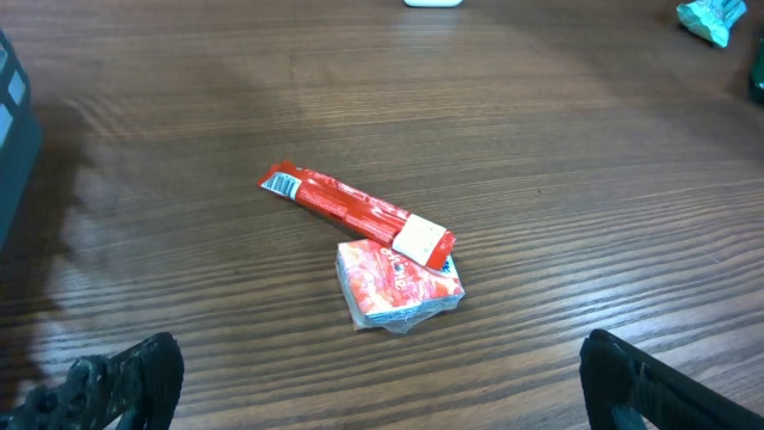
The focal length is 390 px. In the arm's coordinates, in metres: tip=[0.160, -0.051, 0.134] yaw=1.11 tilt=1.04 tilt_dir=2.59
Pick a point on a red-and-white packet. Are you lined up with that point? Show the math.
Red-and-white packet: at (401, 231)
Where the gripper would land if it went straight down: (337, 417)
Error right in the picture ≈ 0.032 m
Error up in the picture ≈ 0.105 m
Picture right, in the arm's axes = (cos(yaw), sin(yaw)) = (cos(1.11), sin(1.11)) = (0.445, 0.896)
Picture up, in the arm's axes = (-sin(yaw), cos(yaw)) = (-0.896, 0.445)
Move = error right · picture right + error up · picture up = 0.032 · (0.445, 0.896) + 0.105 · (-0.896, 0.445) = (-0.080, 0.075) m
Goal = tip + move = (0.160, -0.051) + (-0.080, 0.075) = (0.080, 0.024) m
Length of the move = √((-0.080)² + 0.075²) = 0.110 m
Lined up (within 0.02 m)? 0.110 ≥ 0.02, so no
